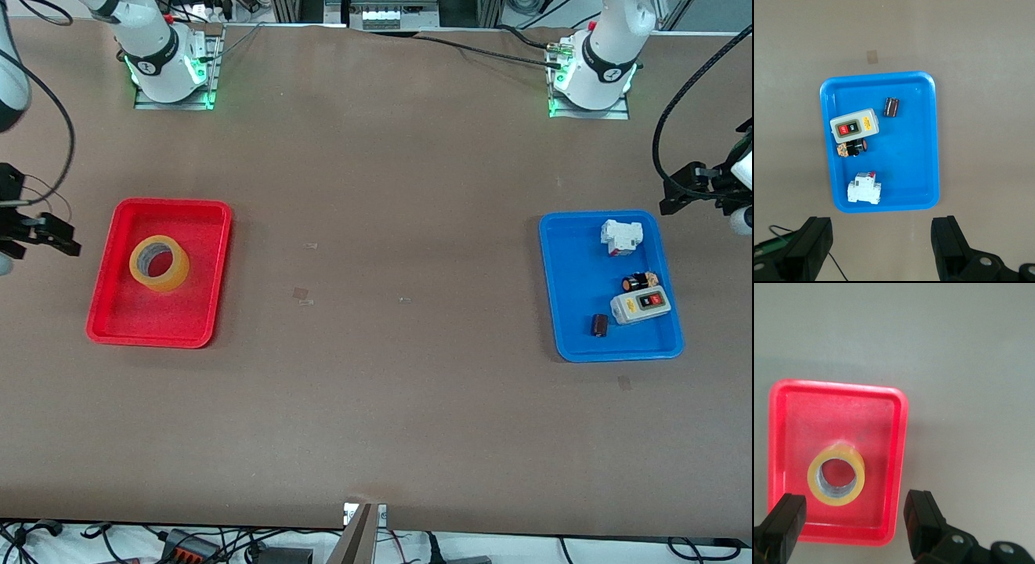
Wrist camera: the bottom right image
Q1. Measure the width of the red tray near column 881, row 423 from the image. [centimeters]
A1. The true width of the red tray near column 881, row 423 is 26.8 centimeters.

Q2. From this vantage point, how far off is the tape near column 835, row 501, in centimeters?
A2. In camera coordinates, the tape near column 835, row 501 has a depth of 44.4 centimeters.

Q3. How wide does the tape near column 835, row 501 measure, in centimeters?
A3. The true width of the tape near column 835, row 501 is 10.9 centimeters.

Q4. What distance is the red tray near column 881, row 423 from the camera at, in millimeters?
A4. The z-distance from the camera to the red tray near column 881, row 423 is 466 millimeters.

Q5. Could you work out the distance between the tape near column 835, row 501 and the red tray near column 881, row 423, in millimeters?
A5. The estimated distance from the red tray near column 881, row 423 to the tape near column 835, row 501 is 179 millimeters.

